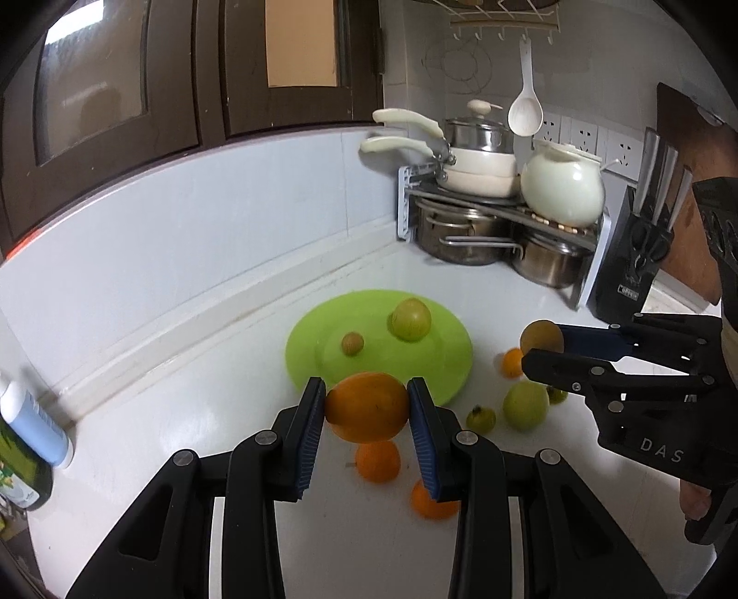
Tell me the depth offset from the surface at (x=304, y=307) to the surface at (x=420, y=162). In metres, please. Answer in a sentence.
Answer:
Depth difference is 0.147 meters.
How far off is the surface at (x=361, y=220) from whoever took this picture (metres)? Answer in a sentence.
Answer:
Its depth is about 0.542 meters.
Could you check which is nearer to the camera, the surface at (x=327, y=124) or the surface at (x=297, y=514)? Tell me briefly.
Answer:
Going with the surface at (x=297, y=514).
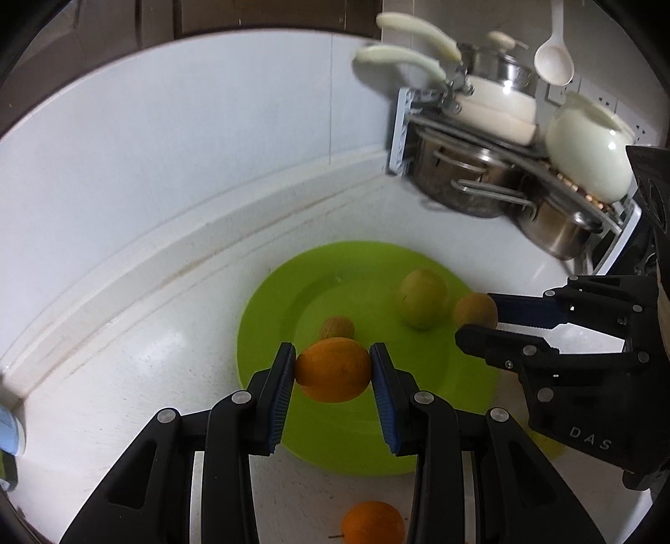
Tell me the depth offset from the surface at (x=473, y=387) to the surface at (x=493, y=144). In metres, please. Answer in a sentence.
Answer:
Depth difference is 0.094 meters.
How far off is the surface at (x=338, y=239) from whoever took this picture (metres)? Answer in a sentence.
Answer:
Its depth is about 0.311 meters.
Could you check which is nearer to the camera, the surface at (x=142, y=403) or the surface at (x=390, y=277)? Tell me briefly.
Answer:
Going with the surface at (x=142, y=403).
